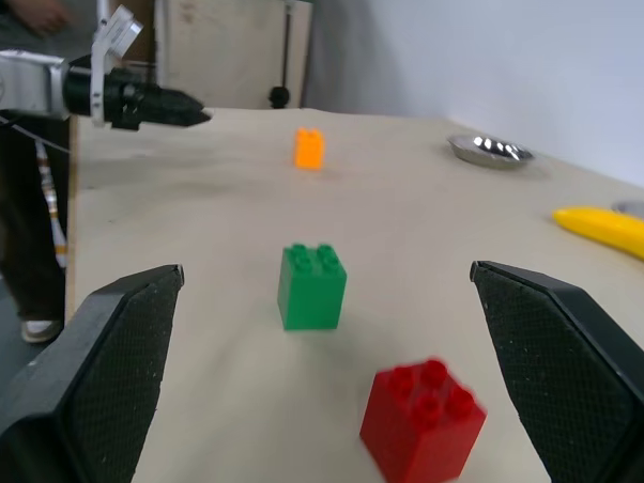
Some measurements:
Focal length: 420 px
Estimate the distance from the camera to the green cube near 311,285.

The range from the camera to the green cube near 311,285 is 23.5 cm.

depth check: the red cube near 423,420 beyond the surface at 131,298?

Yes.

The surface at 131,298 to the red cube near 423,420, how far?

Going straight from the surface at 131,298 to the red cube near 423,420 covers 11.7 cm.

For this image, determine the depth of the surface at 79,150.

The distance from the camera to the surface at 79,150 is 46.4 cm.

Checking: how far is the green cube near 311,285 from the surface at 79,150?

Taking depth into account, the green cube near 311,285 and the surface at 79,150 are 37.4 cm apart.

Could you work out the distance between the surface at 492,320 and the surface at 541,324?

The surface at 492,320 and the surface at 541,324 sit about 2.0 cm from each other.

